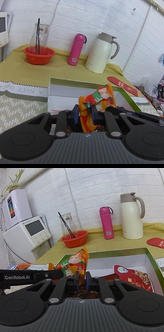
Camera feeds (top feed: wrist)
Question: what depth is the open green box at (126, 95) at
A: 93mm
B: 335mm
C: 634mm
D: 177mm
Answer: B: 335mm

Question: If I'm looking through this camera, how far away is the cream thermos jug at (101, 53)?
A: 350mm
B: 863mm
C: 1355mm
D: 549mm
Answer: D: 549mm

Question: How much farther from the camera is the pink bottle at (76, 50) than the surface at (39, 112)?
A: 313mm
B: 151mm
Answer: A: 313mm

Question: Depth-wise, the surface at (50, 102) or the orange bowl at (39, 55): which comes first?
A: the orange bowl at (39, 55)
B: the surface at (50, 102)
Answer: B: the surface at (50, 102)

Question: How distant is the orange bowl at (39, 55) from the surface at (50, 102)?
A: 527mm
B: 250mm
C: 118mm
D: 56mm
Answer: B: 250mm

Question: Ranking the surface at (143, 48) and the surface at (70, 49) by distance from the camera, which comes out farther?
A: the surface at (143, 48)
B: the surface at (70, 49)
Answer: A: the surface at (143, 48)

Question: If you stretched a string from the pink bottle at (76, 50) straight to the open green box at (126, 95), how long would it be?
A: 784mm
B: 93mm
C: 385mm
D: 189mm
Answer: C: 385mm

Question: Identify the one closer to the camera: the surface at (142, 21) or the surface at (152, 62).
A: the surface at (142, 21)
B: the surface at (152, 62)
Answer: A: the surface at (142, 21)

